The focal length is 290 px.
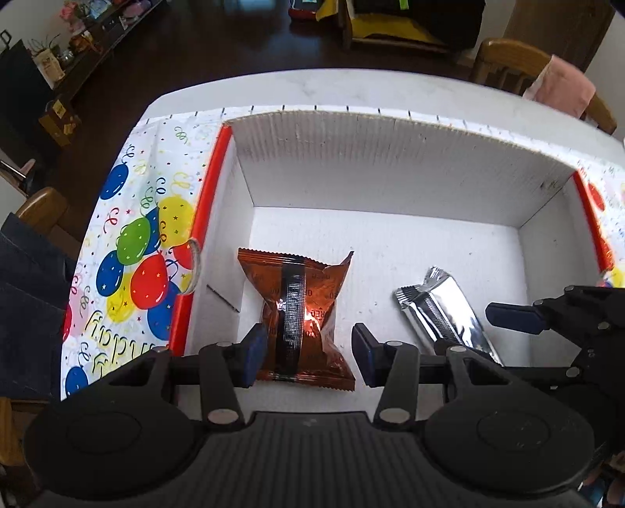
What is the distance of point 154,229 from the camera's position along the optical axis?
0.262 m

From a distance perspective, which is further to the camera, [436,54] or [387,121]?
[436,54]

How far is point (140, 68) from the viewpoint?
1.625 meters

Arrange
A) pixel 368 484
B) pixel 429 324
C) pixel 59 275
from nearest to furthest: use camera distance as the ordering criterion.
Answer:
pixel 368 484 → pixel 429 324 → pixel 59 275

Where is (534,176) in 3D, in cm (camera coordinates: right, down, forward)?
(18.4, -6.9, 17.9)

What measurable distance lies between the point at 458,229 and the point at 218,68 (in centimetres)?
186.7

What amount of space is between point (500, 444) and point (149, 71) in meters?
2.439

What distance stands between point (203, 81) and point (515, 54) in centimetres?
165.9

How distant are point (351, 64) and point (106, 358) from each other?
1.812 m

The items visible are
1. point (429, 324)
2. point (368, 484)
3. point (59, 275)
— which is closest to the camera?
point (368, 484)

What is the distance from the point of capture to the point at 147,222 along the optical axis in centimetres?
26.6

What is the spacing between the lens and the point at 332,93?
0.327 meters

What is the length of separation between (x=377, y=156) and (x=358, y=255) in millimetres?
87

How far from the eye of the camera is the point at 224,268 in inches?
7.40

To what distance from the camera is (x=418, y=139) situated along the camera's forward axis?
0.578 feet

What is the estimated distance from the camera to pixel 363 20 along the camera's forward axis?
125.4 cm

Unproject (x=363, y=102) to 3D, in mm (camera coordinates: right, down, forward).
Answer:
(66, -194, 319)

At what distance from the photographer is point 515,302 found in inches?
8.92

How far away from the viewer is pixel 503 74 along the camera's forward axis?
48.2cm

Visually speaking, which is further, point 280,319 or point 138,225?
point 138,225

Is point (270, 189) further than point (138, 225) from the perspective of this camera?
No

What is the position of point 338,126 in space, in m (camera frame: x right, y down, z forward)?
(0.019, -0.087, 0.177)

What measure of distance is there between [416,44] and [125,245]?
193.2cm
